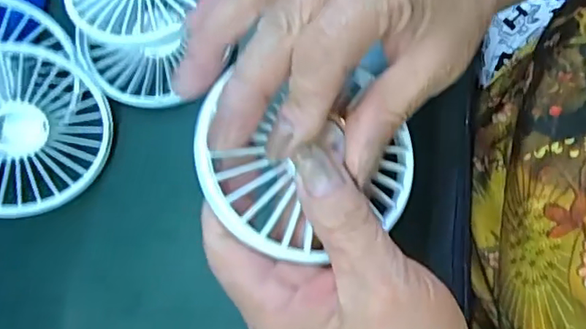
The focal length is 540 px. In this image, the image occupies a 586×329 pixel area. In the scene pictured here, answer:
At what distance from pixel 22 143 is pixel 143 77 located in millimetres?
69

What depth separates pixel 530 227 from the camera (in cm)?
22.2

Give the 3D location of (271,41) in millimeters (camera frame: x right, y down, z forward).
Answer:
(-7, -43, 192)

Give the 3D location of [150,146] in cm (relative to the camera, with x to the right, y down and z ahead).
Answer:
(-7.9, -1.2, 33.7)

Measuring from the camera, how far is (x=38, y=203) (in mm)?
326

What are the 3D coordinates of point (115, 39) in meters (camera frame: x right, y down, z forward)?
(-0.093, -0.069, 0.315)

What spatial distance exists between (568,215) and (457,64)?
3.08 inches

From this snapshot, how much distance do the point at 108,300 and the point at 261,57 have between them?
198 mm

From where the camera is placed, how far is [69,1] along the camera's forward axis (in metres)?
0.33

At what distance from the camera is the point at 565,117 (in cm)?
22.2

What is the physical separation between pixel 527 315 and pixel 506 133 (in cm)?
13.7

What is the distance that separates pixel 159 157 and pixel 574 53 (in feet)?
0.78

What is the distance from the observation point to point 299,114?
0.638ft

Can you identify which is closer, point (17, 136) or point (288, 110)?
point (288, 110)

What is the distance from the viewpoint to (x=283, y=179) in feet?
0.68

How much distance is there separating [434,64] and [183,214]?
0.608ft

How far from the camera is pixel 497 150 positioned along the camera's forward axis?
1.064ft

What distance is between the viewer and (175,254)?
13.05 inches

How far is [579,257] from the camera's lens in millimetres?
195
